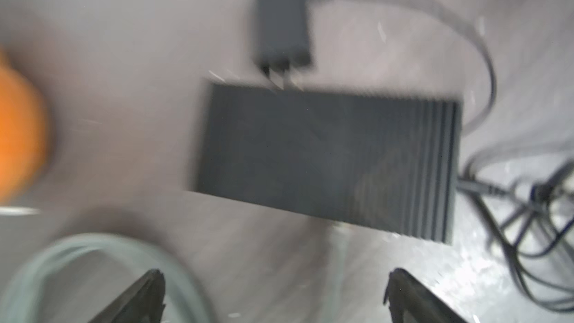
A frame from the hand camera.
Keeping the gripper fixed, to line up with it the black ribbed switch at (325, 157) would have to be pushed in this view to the left.
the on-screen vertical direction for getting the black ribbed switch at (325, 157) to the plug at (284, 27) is up
